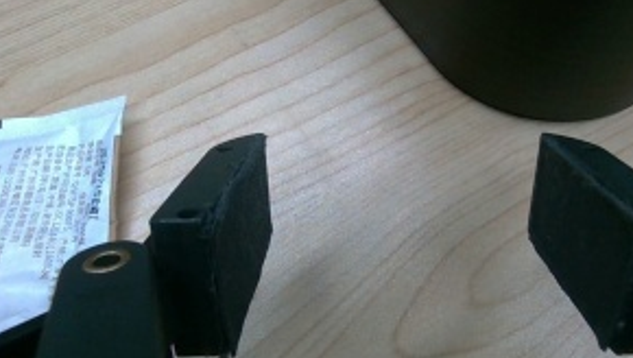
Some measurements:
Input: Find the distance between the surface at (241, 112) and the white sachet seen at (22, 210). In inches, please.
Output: 2.4 inches
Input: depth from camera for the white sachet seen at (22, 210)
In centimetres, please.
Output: 12.8 centimetres
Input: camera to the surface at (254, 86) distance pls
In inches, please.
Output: 5.7 inches
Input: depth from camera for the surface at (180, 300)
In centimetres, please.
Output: 7.4 centimetres
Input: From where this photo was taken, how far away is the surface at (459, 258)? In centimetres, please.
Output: 11.4 centimetres
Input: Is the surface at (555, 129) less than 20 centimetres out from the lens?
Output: Yes
